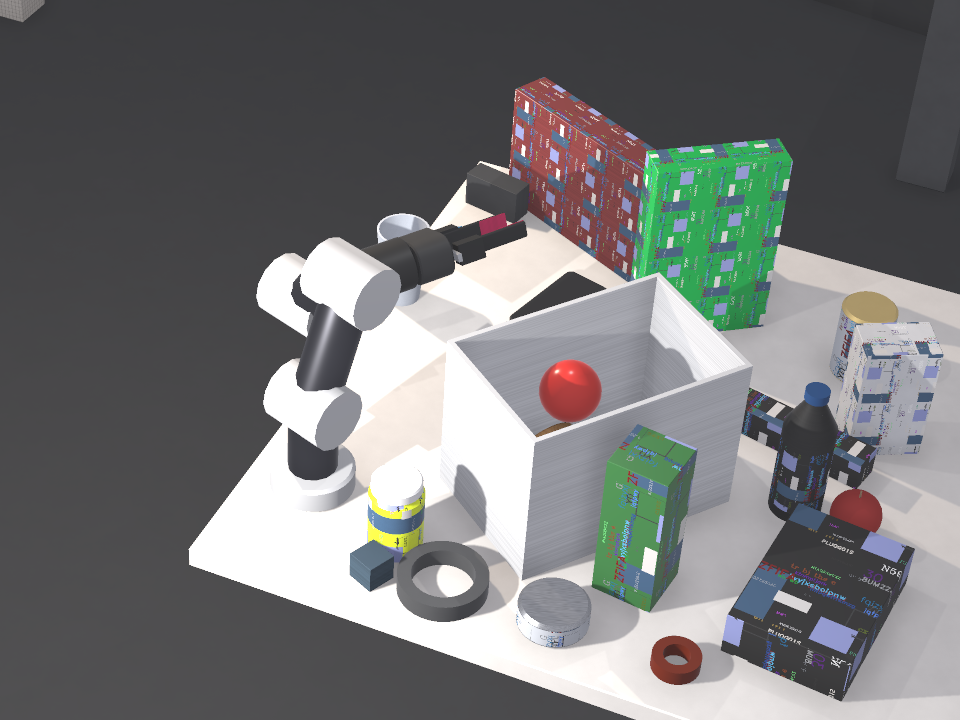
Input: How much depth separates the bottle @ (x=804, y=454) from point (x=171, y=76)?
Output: 7.3 feet
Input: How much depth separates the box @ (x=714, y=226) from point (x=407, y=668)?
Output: 2.2 feet
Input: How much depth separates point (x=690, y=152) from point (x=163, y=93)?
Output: 6.5 feet
